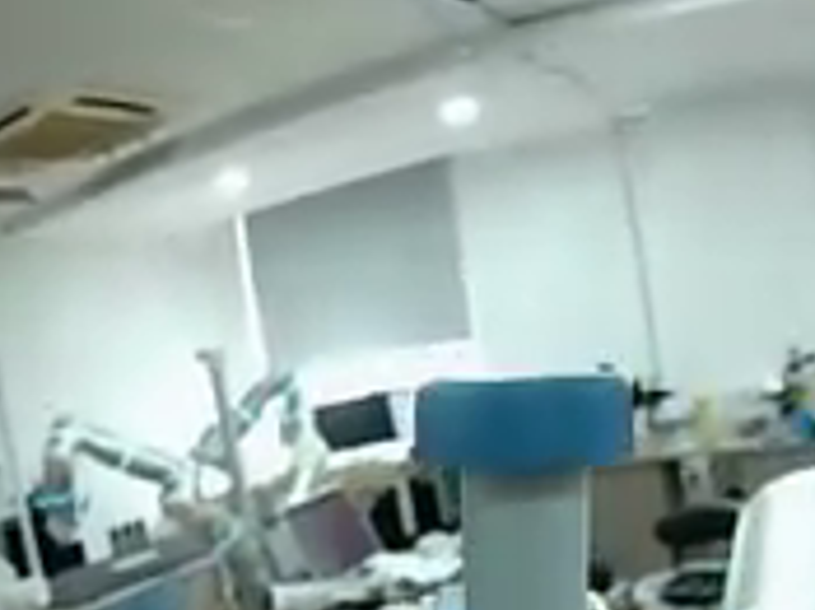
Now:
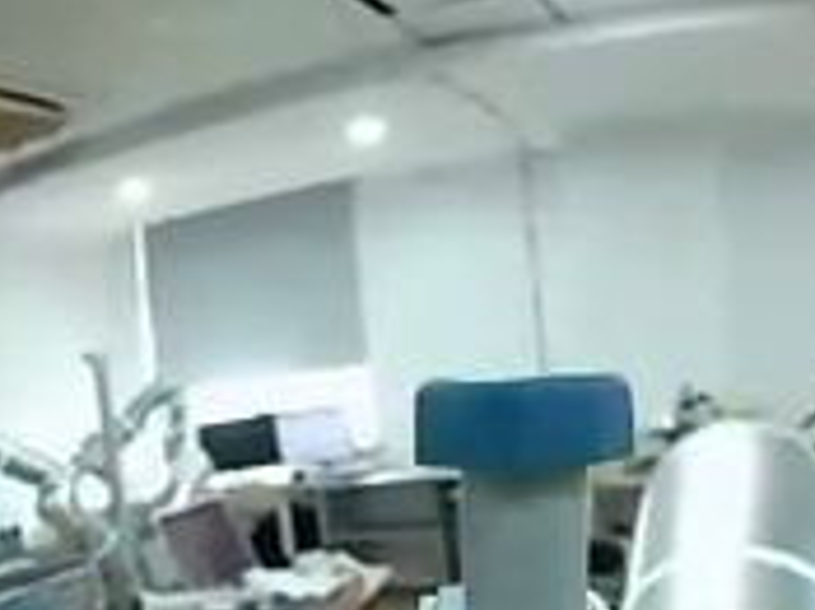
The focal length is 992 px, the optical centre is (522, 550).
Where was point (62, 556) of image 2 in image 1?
[187, 547]
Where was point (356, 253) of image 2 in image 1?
[457, 230]
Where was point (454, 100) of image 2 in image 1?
[543, 76]
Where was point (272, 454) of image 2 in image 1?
[387, 430]
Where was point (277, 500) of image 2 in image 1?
[394, 477]
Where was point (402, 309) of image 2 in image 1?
[506, 282]
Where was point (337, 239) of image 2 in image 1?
[437, 217]
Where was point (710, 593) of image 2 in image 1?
out of view
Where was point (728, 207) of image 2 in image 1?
out of view
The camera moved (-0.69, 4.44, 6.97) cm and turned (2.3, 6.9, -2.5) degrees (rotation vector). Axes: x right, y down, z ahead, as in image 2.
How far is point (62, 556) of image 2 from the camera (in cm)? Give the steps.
In image 1: (187, 547)
Lens distortion: too large to triangulate
Depth by eye ≈ 326.4 cm
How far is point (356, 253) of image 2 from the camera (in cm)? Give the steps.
In image 1: (457, 230)
Lens distortion: too large to triangulate
Depth by eye ≈ 562.2 cm
